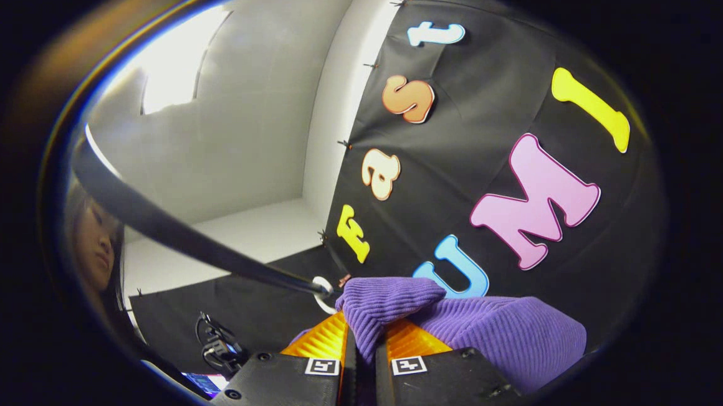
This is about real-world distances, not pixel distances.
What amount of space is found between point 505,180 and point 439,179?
219 millimetres

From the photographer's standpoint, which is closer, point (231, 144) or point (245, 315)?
point (245, 315)

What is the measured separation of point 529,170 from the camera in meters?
0.341

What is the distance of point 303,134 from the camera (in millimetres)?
2012

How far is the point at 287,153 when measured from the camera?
6.735ft

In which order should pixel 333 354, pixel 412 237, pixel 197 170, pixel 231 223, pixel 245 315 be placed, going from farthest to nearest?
pixel 231 223
pixel 197 170
pixel 245 315
pixel 412 237
pixel 333 354

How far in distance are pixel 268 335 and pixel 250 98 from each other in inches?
85.76

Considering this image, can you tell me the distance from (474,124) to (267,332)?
1627mm

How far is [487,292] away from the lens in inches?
18.21

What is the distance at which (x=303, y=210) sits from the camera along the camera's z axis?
232.4 cm

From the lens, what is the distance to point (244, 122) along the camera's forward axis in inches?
59.59

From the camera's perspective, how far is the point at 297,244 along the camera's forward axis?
6.241ft

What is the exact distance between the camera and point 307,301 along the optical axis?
1.201 m

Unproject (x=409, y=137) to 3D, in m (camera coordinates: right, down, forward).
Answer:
(0.170, -0.263, 0.659)

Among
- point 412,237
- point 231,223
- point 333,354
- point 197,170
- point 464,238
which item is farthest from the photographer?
point 231,223

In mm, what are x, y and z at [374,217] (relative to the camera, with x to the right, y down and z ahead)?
(57, 74, 888)

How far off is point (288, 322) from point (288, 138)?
1941mm

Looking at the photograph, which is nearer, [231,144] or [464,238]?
[464,238]

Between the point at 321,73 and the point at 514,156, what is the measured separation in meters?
1.974

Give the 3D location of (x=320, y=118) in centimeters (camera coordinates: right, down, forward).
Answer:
(-39.2, -92.7, 174.4)

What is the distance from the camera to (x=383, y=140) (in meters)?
0.771

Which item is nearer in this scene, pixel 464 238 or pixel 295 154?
pixel 464 238

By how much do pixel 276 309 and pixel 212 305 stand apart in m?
0.532
